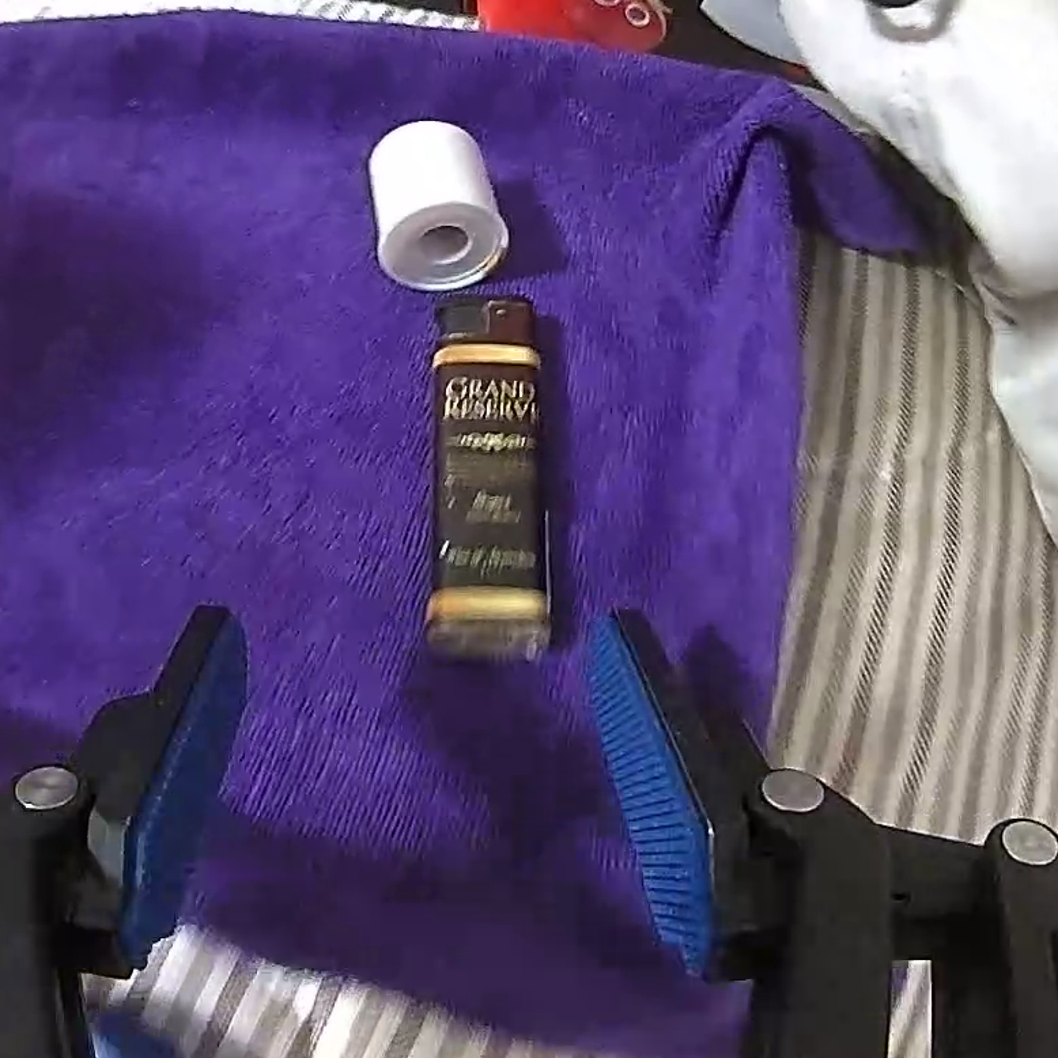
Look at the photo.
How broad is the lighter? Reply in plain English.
2.1 cm or so.

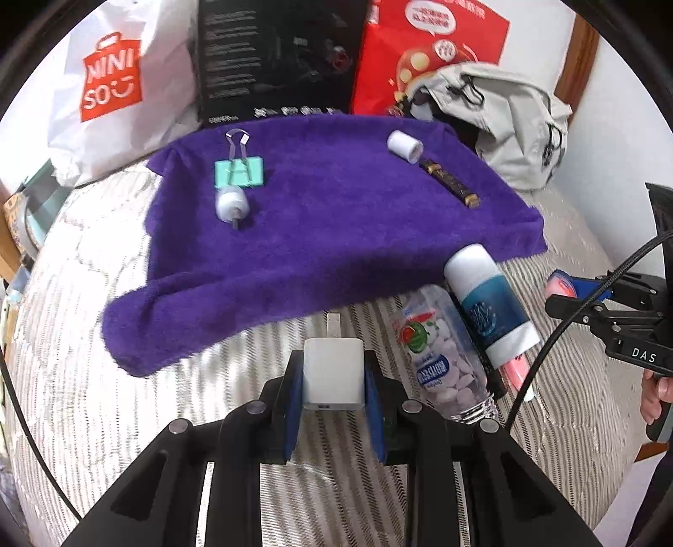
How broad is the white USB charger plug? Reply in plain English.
2.5 cm or so.

